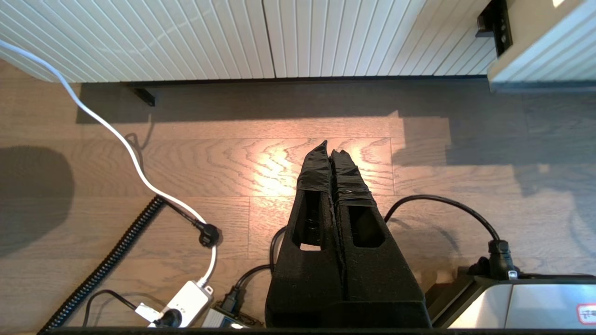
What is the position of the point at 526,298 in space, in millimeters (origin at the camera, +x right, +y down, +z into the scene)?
(298, 166, 391)

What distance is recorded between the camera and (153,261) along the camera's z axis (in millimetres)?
630

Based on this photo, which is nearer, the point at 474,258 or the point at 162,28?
the point at 162,28

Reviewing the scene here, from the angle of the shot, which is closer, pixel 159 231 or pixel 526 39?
pixel 526 39

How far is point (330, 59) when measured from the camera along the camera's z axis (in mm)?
522

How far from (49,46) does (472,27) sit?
655mm

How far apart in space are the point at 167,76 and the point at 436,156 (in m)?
0.585

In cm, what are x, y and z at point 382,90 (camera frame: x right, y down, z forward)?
(19.9, -19.0, 70.8)

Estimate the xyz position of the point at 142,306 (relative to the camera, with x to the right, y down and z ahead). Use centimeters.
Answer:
(-30.0, 25.9, 57.8)

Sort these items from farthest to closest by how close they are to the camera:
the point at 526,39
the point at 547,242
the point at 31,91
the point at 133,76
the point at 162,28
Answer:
the point at 31,91, the point at 547,242, the point at 133,76, the point at 162,28, the point at 526,39

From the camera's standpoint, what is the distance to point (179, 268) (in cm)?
62.6

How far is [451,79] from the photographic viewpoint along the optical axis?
70.5cm

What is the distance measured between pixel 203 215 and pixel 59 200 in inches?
12.85

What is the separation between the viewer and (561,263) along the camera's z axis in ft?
2.028

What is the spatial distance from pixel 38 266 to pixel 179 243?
1.008 ft

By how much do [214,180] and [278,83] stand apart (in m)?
0.272

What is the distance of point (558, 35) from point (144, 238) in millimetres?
744

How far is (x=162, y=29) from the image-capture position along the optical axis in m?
0.442

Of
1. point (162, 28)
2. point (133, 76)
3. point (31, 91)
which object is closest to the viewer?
point (162, 28)

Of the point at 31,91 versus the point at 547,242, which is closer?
the point at 547,242

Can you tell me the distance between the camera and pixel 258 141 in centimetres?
68.6

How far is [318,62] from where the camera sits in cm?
53.0

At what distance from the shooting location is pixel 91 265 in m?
0.637
